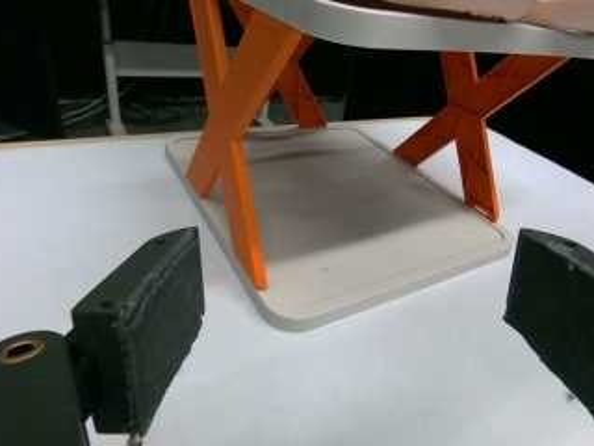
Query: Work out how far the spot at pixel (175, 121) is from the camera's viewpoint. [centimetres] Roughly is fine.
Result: 212
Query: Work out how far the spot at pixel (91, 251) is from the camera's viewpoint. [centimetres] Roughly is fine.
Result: 27
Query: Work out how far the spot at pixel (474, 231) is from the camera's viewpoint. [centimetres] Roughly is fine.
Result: 35
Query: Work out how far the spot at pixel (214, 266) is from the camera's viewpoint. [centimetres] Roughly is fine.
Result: 28
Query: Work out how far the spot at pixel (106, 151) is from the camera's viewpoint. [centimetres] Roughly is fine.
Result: 39
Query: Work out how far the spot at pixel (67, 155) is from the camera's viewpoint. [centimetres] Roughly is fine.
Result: 37
